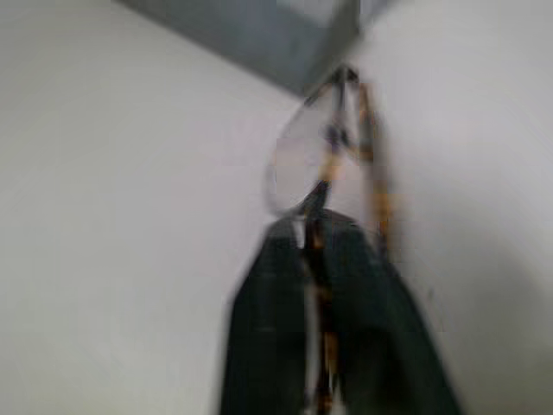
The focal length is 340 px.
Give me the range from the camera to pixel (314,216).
0.089 m
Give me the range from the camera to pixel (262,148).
0.144 m
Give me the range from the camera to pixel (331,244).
0.073 m
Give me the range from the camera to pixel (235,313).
0.063 m
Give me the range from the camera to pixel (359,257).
0.070 m
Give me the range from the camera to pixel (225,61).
0.163 m
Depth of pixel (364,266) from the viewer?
0.068 m
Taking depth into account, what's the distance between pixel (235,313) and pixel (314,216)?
0.036 m
